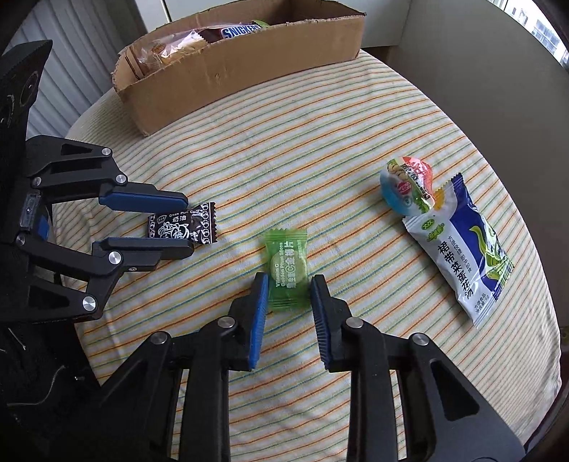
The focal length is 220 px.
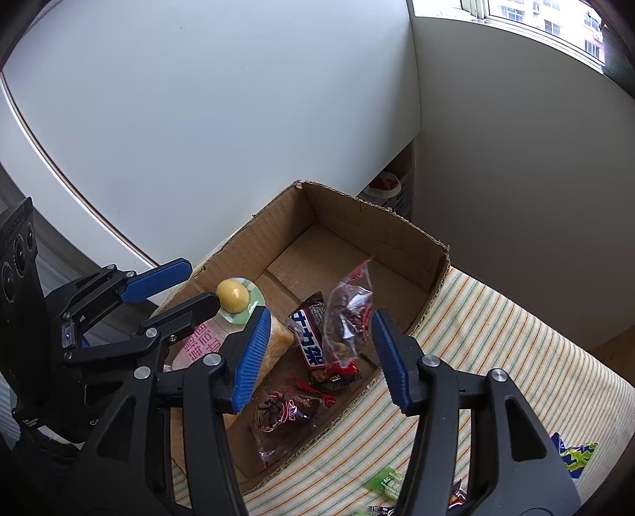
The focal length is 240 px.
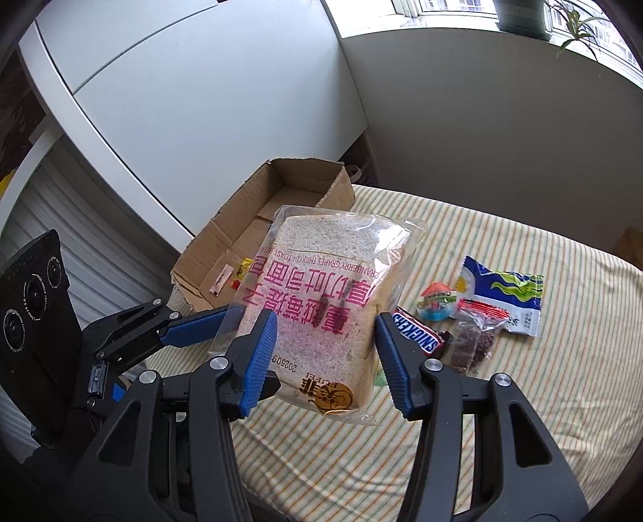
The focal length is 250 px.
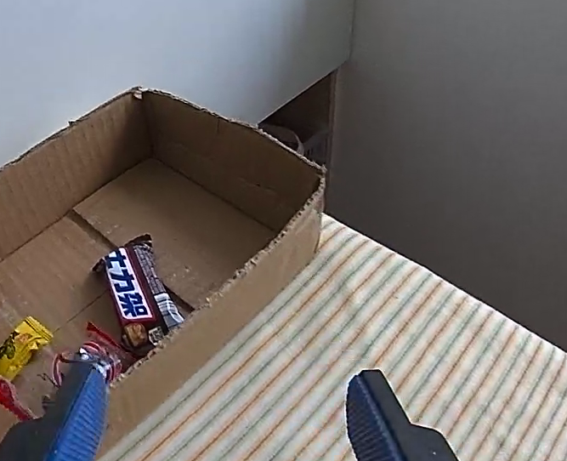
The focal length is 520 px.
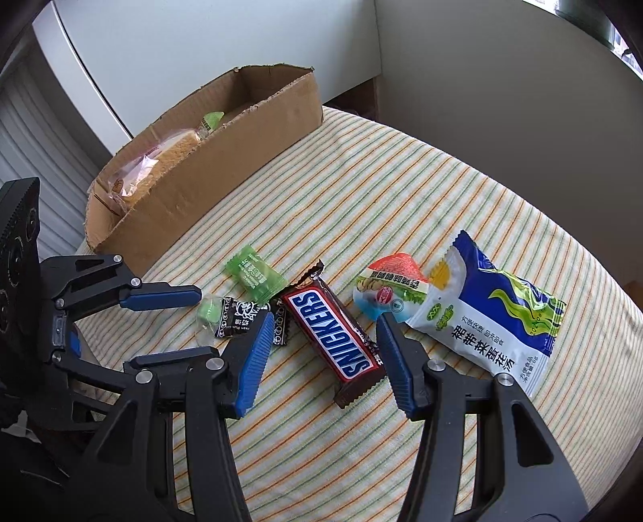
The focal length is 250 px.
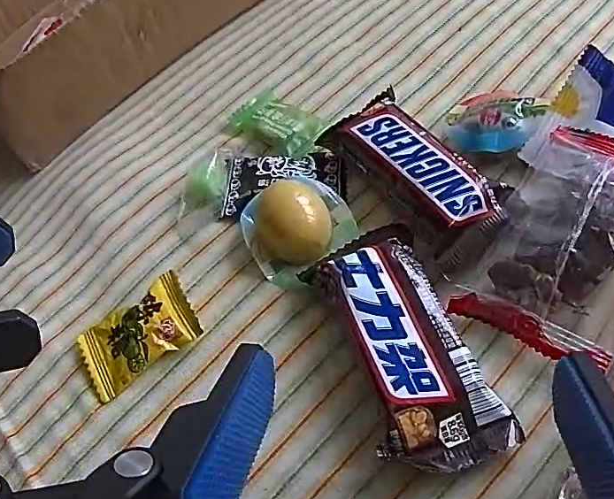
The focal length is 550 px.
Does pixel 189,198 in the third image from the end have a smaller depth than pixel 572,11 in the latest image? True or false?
false

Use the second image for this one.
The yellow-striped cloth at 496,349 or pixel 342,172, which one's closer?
the yellow-striped cloth at 496,349

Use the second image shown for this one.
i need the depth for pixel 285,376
0.178 metres

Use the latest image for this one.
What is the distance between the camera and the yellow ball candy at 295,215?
0.183 metres

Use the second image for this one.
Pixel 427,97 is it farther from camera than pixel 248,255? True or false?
true

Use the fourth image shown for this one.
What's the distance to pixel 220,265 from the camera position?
0.315 metres

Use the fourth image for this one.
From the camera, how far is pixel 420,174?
0.805 metres

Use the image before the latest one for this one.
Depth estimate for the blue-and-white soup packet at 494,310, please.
0.108 metres

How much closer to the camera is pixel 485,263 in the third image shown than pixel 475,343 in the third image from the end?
0.057 metres

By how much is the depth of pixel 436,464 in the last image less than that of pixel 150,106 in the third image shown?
0.123 metres

